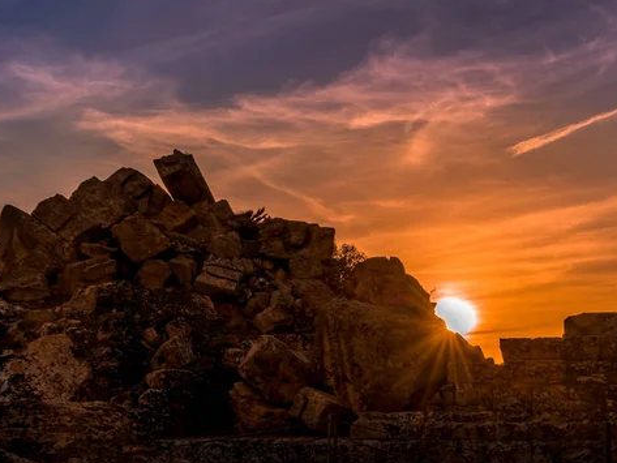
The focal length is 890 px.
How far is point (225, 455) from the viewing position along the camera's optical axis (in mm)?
11664

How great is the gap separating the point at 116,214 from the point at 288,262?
15.8ft

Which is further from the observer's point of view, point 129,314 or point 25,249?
point 25,249

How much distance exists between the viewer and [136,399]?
14851mm

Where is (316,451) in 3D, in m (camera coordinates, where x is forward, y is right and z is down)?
(11.42, 0.10, 2.83)

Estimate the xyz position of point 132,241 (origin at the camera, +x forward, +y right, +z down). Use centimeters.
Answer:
(2256, -445, 26)

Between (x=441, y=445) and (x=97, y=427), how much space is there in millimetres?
5029

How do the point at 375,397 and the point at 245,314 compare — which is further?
the point at 245,314

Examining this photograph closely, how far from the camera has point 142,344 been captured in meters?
17.6

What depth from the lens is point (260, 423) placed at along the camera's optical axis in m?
13.2

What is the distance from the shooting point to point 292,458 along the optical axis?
11.5m

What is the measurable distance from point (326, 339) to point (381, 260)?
9.10 meters

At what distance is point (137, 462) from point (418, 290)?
11.6 meters

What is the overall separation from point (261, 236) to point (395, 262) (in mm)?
4852

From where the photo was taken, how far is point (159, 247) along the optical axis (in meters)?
22.5

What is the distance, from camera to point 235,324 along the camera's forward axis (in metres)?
20.3

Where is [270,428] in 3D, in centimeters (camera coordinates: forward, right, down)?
(1305, -55, 289)

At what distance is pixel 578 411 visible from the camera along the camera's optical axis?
1115cm

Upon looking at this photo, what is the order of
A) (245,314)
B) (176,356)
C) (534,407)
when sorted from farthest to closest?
(245,314) > (176,356) > (534,407)

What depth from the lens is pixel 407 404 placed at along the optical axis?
1211 cm

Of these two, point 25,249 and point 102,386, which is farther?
point 25,249

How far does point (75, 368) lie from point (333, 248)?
34.6 feet

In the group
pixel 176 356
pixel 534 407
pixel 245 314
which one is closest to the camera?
pixel 534 407
